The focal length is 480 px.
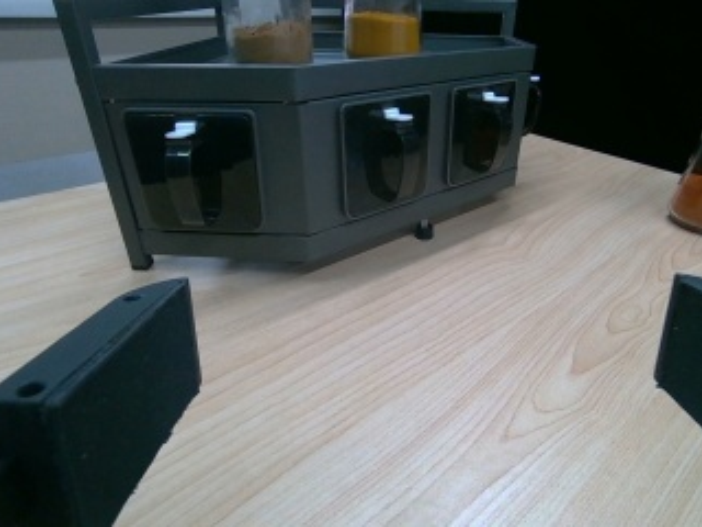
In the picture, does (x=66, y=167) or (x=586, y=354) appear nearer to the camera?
(x=586, y=354)

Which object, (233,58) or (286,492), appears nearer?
(286,492)

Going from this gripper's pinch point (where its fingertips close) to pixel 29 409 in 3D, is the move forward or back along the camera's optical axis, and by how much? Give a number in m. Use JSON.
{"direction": "back", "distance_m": 0.055}

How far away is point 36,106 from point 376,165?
140.6 centimetres

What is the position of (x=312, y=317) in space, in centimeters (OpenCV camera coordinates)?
(-2.9, 4.2, 37.2)

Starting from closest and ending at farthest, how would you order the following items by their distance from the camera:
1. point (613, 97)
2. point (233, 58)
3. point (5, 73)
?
point (233, 58) < point (613, 97) < point (5, 73)

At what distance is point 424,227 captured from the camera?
1.583ft

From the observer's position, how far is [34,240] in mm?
476

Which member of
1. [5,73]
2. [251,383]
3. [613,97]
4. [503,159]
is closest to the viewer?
[251,383]

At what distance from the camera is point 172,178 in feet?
1.073

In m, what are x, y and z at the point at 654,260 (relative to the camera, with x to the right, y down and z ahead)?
(0.310, -0.003, 0.468)

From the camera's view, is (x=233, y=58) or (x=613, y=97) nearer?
(x=233, y=58)

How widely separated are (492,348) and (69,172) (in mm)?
1566

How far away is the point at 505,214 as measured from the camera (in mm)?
565

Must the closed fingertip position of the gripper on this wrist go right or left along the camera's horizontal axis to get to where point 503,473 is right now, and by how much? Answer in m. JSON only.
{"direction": "right", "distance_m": 0.066}

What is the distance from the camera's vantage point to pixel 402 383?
0.309 meters

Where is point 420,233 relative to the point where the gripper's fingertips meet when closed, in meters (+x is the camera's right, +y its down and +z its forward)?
(0.056, -0.038, 0.379)

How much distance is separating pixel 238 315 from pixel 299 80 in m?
0.178

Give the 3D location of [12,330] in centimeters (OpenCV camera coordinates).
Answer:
(-24.2, 4.8, 35.1)

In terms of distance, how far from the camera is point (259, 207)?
0.371m

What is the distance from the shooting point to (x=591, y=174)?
708mm

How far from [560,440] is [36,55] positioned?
1.611 m

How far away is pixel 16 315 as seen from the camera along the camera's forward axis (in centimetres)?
36.7

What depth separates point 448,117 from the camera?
1.410 feet

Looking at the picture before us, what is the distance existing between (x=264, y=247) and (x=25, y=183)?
1380 mm

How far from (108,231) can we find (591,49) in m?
1.017

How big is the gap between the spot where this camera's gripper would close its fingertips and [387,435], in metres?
0.182
